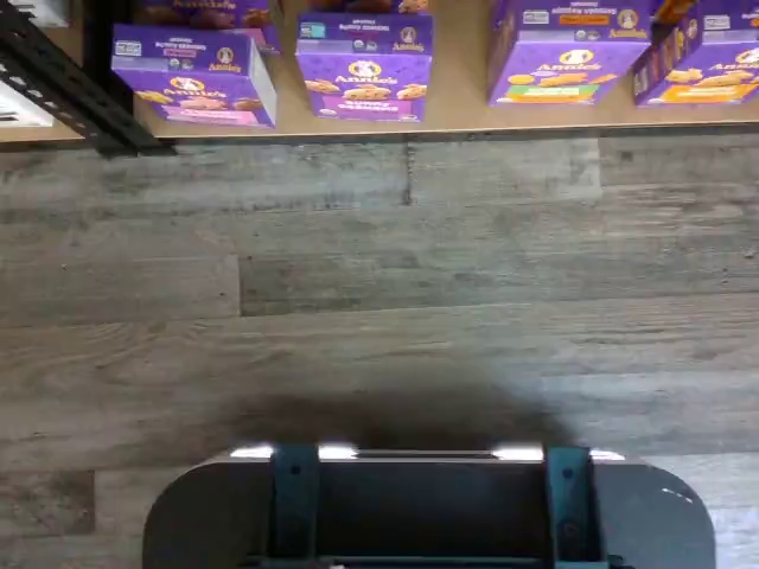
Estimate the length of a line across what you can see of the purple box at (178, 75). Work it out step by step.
Real size ≈ 17.2 cm
Opposite edges: (116, 72), (271, 81)
Apparent size = √((271 - 116)² + (81 - 72)²) = 155 px
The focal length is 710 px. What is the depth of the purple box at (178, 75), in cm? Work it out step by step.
Depth = focal length × real size / apparent size = 710 × 17.2 / 155 = 78.8 cm
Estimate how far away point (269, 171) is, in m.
0.99
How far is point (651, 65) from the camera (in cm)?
86.4
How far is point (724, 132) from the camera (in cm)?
99.9
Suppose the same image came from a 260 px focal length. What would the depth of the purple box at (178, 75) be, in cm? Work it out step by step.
Depth = focal length × real size / apparent size = 260 × 17.2 / 155 = 28.9 cm
